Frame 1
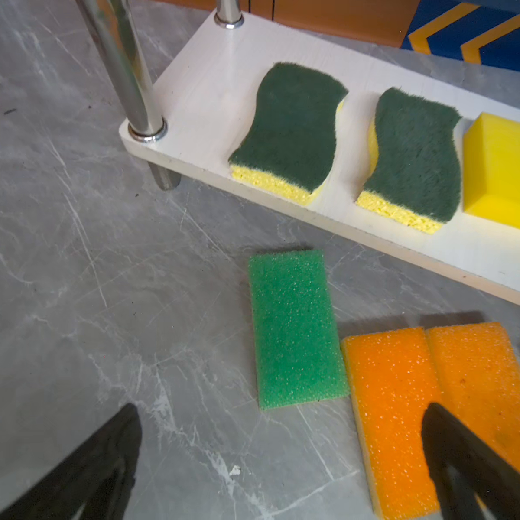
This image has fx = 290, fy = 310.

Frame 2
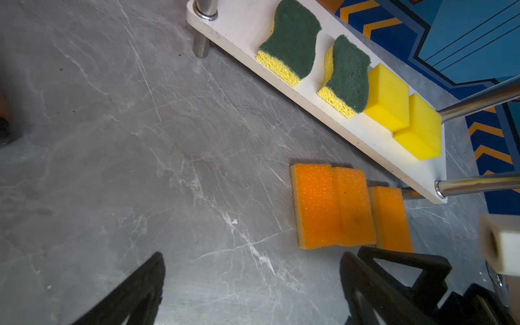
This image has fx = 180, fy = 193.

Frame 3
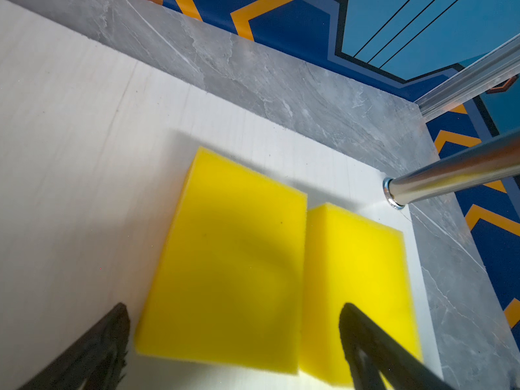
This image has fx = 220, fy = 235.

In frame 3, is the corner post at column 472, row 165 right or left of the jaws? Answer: right
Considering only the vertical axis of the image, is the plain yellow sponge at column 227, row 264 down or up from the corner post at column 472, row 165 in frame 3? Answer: down
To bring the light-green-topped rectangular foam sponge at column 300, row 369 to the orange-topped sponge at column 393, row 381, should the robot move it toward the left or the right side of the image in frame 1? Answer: right
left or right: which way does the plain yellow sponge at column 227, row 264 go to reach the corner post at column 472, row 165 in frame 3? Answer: right
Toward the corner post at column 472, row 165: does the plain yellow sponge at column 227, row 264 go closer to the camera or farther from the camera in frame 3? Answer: farther
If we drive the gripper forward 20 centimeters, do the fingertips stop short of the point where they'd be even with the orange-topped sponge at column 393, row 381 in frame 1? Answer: no
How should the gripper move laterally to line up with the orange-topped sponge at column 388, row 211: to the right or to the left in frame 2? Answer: right
